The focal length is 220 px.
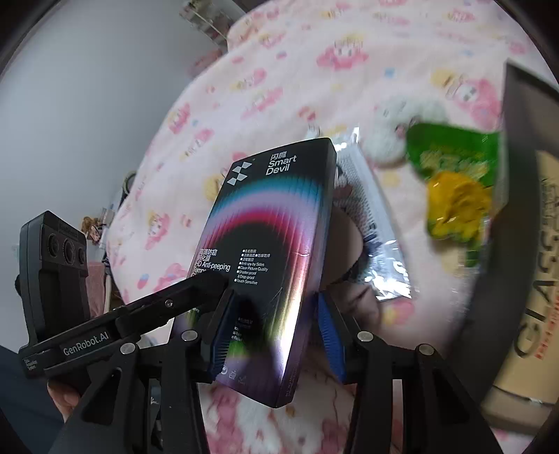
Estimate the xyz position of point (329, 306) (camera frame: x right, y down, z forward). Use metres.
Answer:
(0.025, 0.032, 0.097)

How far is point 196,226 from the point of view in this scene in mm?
319

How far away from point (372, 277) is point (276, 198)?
0.346 feet

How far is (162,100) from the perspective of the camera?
1468 millimetres

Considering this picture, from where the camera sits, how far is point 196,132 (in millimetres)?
416

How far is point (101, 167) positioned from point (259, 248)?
6.461ft

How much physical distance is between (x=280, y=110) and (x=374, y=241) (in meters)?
0.24

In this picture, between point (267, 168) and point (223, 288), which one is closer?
point (223, 288)

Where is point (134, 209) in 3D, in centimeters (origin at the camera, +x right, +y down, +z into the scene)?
(-36.4, -7.5, 46.3)

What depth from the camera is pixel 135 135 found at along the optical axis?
1428 millimetres

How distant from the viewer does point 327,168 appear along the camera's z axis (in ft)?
0.42

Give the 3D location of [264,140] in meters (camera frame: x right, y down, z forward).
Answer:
(-0.017, -0.143, 0.290)

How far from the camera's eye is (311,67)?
27.6cm

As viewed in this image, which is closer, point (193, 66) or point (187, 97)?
point (187, 97)

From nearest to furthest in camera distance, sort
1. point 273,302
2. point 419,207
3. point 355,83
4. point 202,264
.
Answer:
point 273,302
point 202,264
point 419,207
point 355,83

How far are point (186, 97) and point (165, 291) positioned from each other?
0.55 metres

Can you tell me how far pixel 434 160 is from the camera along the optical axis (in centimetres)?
15.6

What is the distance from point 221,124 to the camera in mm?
367

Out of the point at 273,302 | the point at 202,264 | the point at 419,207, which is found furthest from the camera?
the point at 419,207

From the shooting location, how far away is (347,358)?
0.217 feet

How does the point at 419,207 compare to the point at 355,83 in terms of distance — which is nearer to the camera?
the point at 419,207

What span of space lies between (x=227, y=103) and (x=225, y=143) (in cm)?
17.2

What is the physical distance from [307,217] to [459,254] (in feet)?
0.46
